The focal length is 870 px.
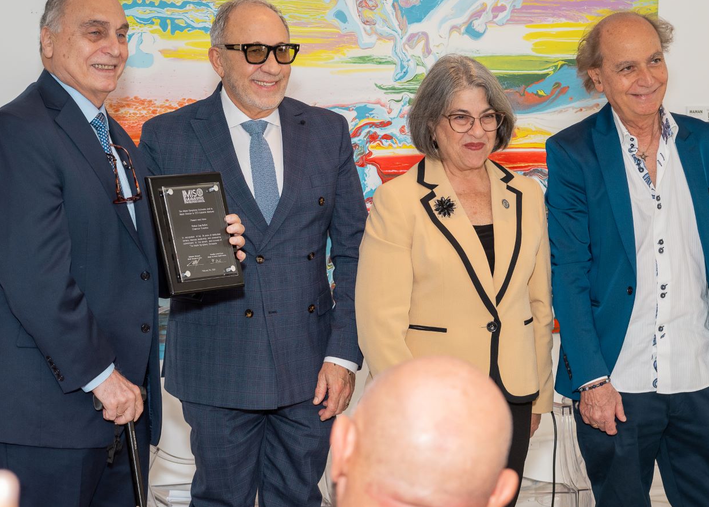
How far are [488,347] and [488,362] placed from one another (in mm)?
43

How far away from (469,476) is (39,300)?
1.41 meters

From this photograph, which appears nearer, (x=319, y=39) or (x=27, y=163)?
(x=27, y=163)

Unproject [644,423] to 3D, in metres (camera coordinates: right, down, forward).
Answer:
(0.91, 0.53, 2.74)

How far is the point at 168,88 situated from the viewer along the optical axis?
12.0 feet

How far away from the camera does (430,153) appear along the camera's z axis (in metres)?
2.77

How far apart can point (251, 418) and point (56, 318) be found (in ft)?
2.64

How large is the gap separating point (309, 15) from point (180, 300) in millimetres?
1582

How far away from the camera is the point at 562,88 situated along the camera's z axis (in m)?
4.19

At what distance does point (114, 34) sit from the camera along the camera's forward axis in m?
2.43

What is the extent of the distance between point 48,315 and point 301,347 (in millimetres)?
853

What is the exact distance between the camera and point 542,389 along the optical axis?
2.81 metres

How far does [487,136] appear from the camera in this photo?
2.69 meters

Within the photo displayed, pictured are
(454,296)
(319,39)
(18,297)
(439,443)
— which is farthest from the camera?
(319,39)

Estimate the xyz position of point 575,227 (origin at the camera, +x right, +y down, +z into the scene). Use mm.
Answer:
(705, -83, 2787)

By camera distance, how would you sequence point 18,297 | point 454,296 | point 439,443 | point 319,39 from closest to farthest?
point 439,443 → point 18,297 → point 454,296 → point 319,39

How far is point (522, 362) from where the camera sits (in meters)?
2.65

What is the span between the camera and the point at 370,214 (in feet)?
8.82

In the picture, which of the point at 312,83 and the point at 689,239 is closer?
the point at 689,239

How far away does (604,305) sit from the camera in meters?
2.75

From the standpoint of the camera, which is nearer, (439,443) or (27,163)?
(439,443)

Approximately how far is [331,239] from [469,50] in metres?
1.58

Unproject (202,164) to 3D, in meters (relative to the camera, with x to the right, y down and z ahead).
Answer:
(-0.48, -0.28, 2.74)
